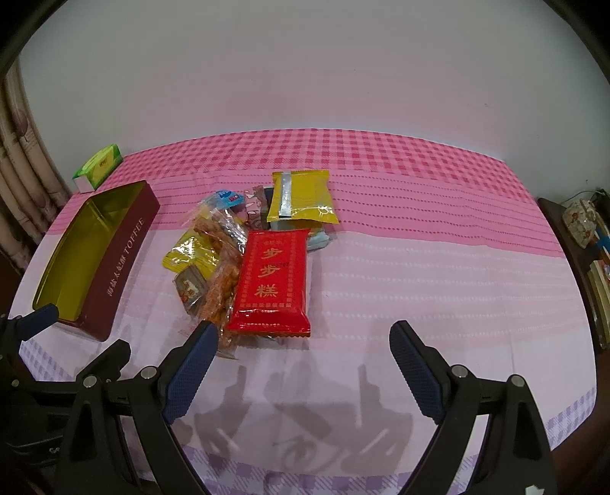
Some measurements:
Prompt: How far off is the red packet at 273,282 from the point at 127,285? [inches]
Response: About 8.1 in.

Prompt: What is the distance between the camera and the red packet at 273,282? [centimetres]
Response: About 18.4 cm.

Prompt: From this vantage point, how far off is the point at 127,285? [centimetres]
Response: About 23.5 cm.

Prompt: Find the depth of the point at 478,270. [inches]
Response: About 8.8 in.

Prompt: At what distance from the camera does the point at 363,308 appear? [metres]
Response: About 0.208 m.

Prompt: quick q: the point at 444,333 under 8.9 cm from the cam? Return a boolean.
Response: False

